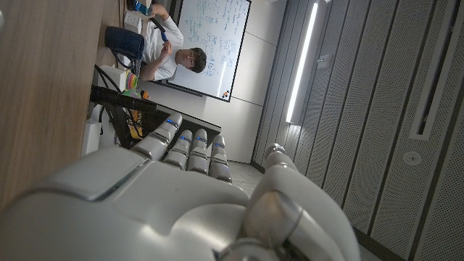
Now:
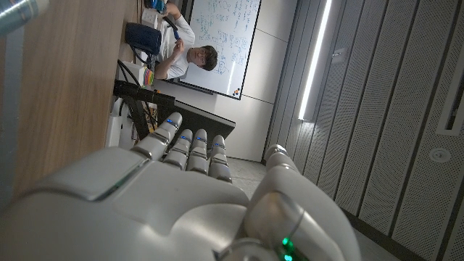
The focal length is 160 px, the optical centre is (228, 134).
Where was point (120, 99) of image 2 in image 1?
[99, 105]
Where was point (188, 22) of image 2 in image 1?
[177, 24]
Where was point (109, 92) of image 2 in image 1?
[84, 99]
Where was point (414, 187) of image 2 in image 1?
[390, 188]
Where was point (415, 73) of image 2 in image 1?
[391, 81]
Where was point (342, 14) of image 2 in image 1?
[327, 22]
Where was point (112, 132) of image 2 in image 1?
[89, 139]
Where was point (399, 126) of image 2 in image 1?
[378, 130]
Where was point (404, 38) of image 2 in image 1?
[382, 47]
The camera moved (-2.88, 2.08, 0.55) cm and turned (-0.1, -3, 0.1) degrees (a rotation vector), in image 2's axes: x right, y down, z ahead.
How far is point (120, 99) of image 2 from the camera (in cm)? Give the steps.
Same point in image 1: (99, 105)
Lens distortion: small
With the camera's turn undone = (99, 105) rotated by (0.1, 3, -0.1) degrees = (112, 106)
Shift in x = 112 − 120 = -8 px, too small to triangulate
Depth by eye ≈ 59.8 cm
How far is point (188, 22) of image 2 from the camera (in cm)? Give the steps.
Same point in image 1: (177, 24)
Lens distortion: small, but non-square pixels can throw off triangulation
Depth by eye ≈ 181.6 cm
